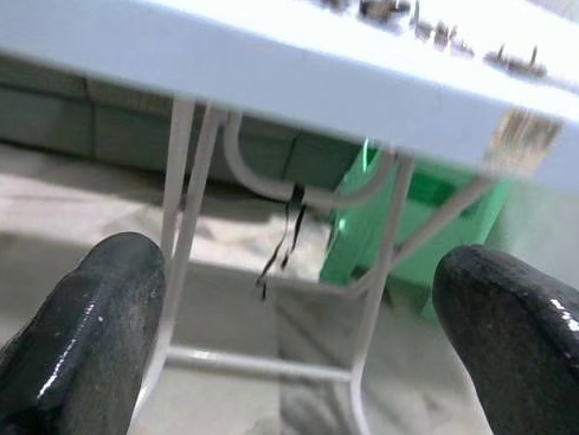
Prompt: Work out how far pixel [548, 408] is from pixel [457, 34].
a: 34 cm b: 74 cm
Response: a

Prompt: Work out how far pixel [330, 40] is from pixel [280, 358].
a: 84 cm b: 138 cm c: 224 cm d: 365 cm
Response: a

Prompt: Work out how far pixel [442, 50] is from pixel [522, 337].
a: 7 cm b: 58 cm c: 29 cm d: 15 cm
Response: c

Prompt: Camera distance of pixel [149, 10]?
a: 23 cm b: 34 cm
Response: a

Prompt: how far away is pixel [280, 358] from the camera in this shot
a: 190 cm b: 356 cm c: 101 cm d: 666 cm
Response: c

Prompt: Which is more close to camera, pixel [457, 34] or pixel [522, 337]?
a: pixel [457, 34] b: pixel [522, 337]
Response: b

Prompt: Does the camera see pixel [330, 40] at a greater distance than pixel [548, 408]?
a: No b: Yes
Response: b

